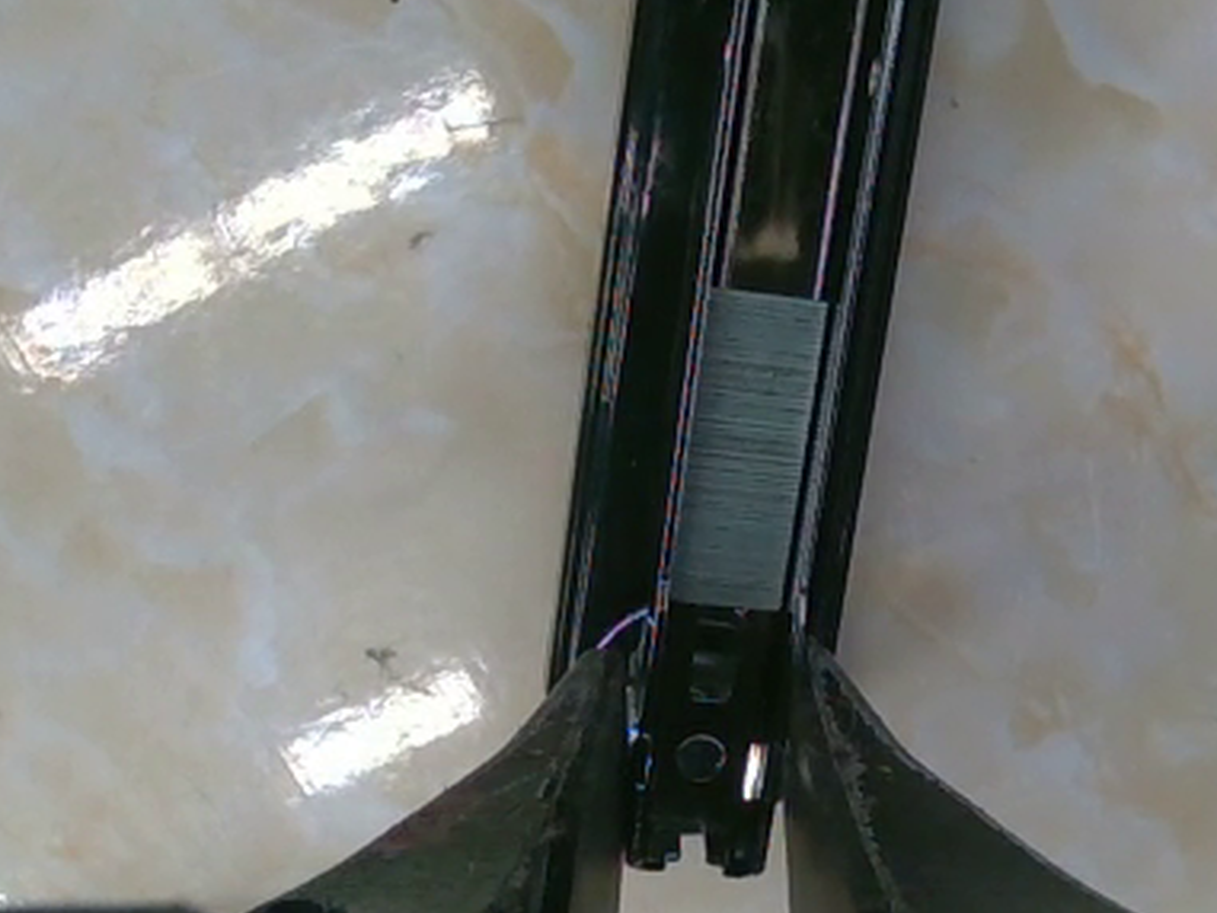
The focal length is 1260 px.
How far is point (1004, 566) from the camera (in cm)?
16.8
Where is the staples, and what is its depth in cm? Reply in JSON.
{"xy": [752, 454], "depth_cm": 14.2}
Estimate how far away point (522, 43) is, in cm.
14.2
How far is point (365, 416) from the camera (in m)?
0.15
